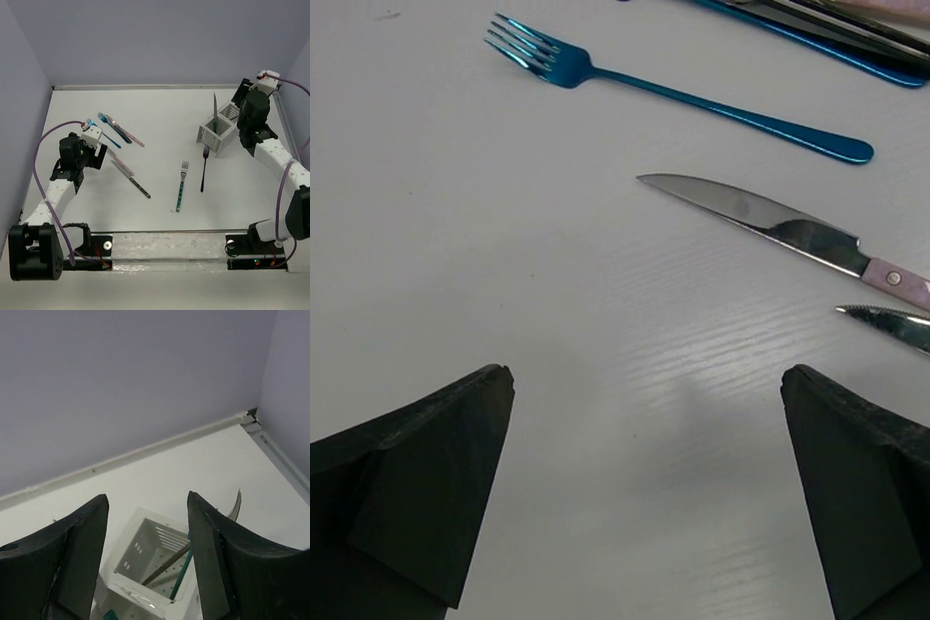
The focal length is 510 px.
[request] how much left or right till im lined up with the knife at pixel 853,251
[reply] For the knife at pixel 853,251: 9.2 centimeters right.
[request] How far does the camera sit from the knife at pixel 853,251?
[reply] The depth is 22.7 centimeters.
